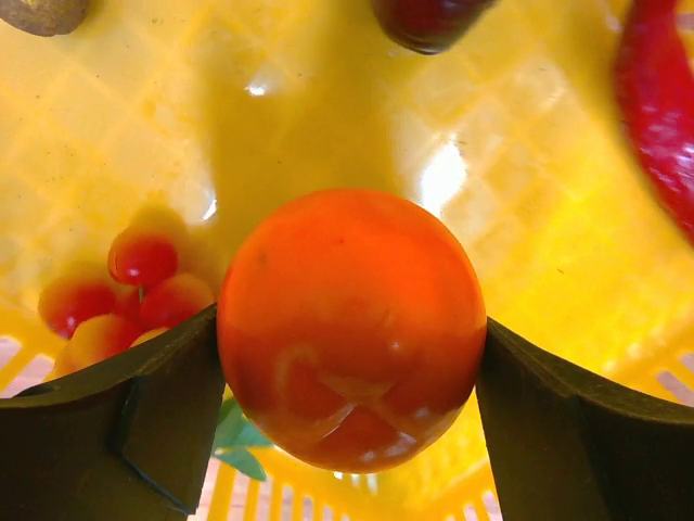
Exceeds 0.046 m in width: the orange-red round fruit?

Yes.

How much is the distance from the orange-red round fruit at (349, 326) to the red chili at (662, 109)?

0.133 m.

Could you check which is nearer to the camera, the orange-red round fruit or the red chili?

The orange-red round fruit.

